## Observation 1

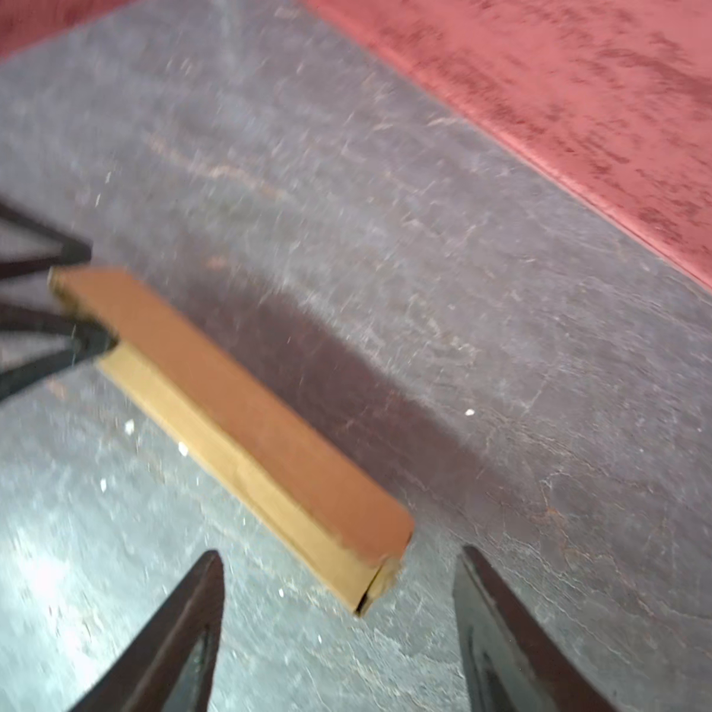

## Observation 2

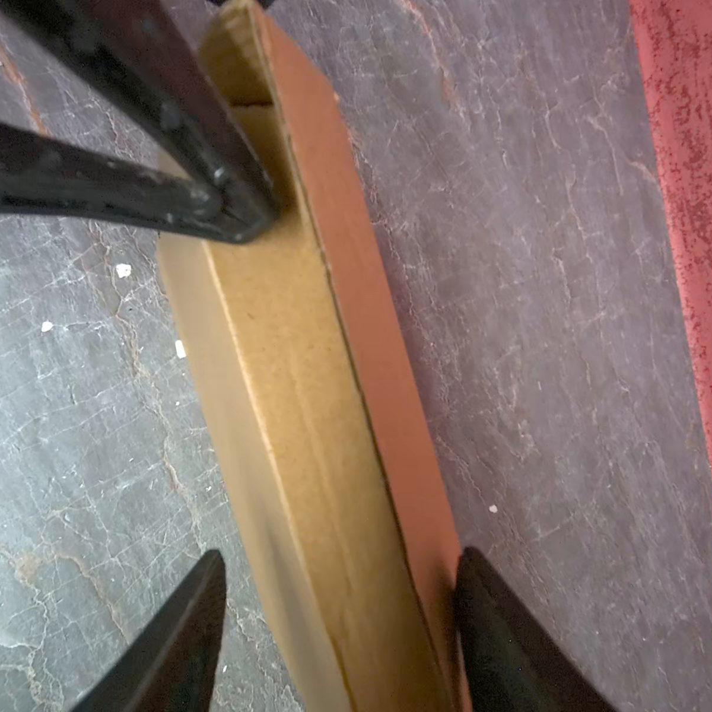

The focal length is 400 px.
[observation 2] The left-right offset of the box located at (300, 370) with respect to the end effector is 6 millimeters left.
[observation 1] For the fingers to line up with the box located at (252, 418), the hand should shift 34 millimeters left.
